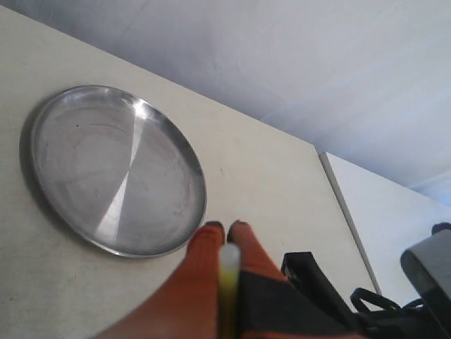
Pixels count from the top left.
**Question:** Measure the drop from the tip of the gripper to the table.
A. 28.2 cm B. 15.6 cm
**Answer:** A.

